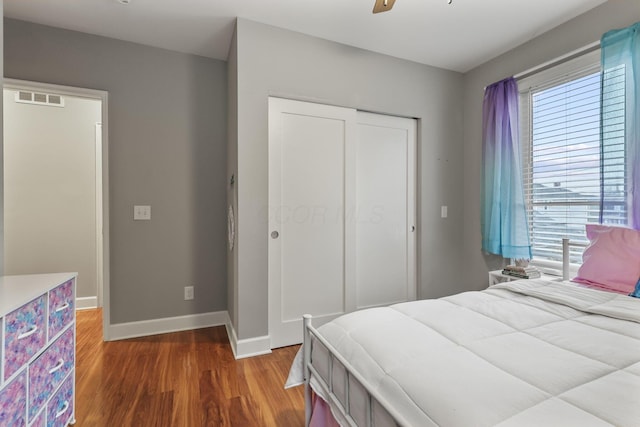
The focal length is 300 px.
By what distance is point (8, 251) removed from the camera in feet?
9.82

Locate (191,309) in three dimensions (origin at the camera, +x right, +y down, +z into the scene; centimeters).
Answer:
(-121, 91, 282)

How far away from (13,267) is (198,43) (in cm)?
290

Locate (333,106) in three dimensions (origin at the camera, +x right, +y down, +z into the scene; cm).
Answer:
(12, -95, 264)

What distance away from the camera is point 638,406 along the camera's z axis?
2.27 feet

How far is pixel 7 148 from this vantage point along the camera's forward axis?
2.98 metres

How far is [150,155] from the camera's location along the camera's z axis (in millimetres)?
2670

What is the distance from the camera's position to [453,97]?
3.25 metres

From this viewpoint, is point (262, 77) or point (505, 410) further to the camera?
point (262, 77)

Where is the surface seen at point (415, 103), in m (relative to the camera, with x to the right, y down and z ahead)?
(0.97, -1.12, 3.03)

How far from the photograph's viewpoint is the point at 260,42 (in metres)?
2.33

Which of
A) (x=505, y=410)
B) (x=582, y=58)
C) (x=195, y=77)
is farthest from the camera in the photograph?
(x=195, y=77)

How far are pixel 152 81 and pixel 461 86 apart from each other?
3.14m

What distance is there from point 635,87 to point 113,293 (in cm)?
413

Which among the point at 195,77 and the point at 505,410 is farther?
the point at 195,77

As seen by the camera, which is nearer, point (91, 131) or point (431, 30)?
point (431, 30)

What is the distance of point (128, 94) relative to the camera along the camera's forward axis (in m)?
2.59

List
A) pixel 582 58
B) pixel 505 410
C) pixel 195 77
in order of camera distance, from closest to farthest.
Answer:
1. pixel 505 410
2. pixel 582 58
3. pixel 195 77

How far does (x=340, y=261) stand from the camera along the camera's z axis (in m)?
2.69

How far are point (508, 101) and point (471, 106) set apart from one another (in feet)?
1.64

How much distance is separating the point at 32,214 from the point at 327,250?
3.06m

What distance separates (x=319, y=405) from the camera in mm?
1273

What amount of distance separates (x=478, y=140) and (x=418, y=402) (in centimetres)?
300
